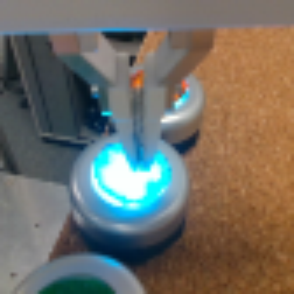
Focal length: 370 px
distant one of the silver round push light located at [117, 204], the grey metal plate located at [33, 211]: the grey metal plate
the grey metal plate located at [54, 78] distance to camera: 151 centimeters
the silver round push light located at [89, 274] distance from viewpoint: 17 centimeters
